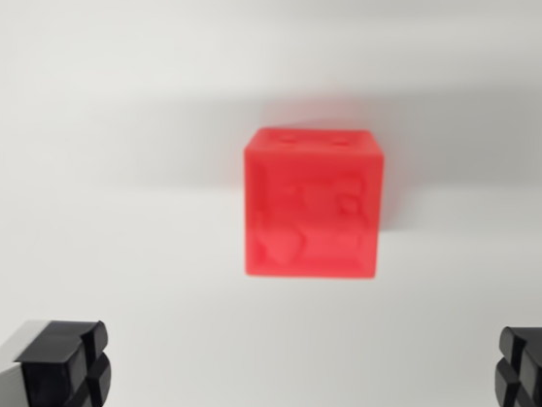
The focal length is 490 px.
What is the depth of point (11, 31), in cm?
22.4
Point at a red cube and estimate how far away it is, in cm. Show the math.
Location: (313, 181)
Opposite edges: (246, 201), (379, 204)
Span in the image = √((379 - 246)² + (204 - 201)²) = 133 px
Real span ≈ 5.2 cm
Depth = focal length · real span / span in the image = 490 · 5.2 / 133 = 19.2 cm
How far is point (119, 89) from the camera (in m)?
0.23
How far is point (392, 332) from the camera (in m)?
0.27
